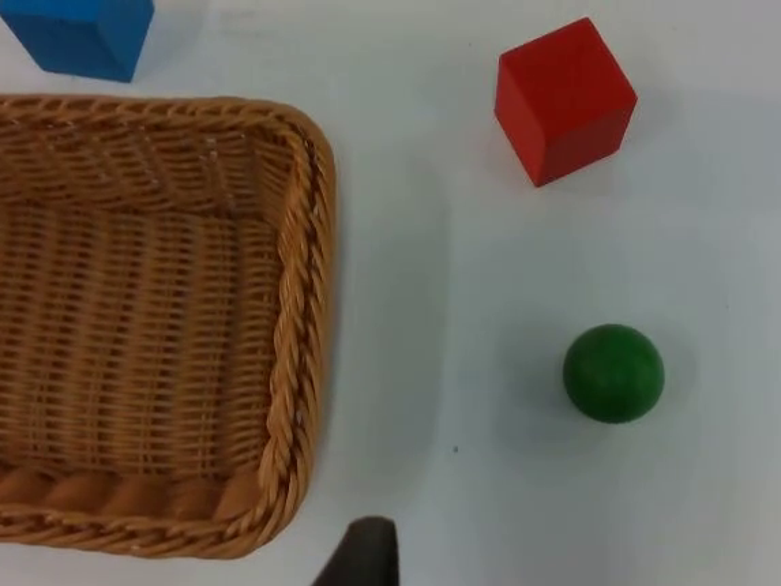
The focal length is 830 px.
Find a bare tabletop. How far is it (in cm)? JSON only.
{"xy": [736, 273], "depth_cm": 40.7}
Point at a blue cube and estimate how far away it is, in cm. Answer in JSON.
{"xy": [81, 33], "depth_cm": 41.2}
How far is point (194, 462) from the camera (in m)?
0.372
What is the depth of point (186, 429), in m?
0.376
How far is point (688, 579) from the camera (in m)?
0.364
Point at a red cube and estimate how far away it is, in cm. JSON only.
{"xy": [566, 100], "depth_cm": 38.2}
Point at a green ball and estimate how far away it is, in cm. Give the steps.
Position in the image: (614, 372)
Endpoints: (562, 374), (664, 374)
Apparent size = 664 - 562 = 102 px
Physical size: about 4.3 cm
Distance from the camera = focal length * physical size / apparent size = 830 * 4.3 / 102 = 35.0 cm
